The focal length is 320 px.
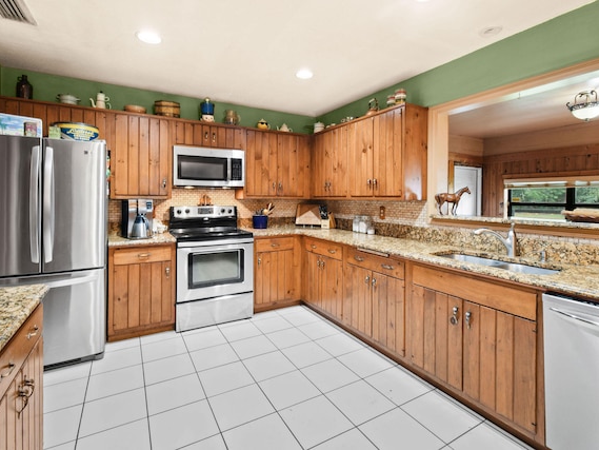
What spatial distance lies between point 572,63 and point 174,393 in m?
3.42

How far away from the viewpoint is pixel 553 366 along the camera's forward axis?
159 centimetres

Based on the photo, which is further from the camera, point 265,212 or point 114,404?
point 265,212

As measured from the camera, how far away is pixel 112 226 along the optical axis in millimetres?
3522

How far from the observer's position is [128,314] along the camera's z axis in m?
3.06

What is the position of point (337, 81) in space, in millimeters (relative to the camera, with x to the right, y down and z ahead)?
(392, -1484, 3347)

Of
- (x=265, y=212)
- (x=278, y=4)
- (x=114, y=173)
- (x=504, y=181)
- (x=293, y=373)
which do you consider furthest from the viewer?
(x=504, y=181)

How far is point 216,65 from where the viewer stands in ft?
9.78

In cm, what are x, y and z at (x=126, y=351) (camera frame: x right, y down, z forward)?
(-152, 112, 285)

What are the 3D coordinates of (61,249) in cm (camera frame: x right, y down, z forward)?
(-182, 19, 248)

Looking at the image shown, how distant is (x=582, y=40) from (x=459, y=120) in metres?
2.64

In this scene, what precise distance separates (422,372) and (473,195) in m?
4.52

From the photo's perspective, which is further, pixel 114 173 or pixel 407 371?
pixel 114 173

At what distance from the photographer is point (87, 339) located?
8.58 ft

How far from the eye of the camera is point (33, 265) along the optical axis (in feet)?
7.79

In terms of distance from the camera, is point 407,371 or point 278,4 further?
point 407,371

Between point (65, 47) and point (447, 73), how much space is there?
325 centimetres

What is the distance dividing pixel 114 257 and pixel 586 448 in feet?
11.3

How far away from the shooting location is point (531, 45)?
229cm

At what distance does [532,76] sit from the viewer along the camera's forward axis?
2298 millimetres

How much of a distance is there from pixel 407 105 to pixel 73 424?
3.42 m

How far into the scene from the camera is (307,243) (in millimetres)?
3879

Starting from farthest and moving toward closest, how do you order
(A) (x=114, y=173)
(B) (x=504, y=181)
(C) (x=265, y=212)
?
(B) (x=504, y=181)
(C) (x=265, y=212)
(A) (x=114, y=173)
